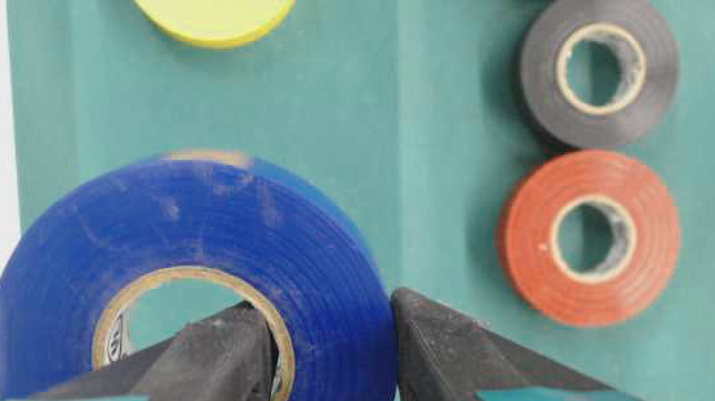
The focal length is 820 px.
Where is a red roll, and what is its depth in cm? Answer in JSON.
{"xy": [611, 182], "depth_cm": 34.4}
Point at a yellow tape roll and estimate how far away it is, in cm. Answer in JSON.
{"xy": [226, 14], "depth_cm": 33.3}
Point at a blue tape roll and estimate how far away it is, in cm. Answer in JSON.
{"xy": [231, 214], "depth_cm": 14.1}
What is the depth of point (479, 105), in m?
0.357
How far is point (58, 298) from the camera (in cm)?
14.6
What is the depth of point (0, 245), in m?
0.316
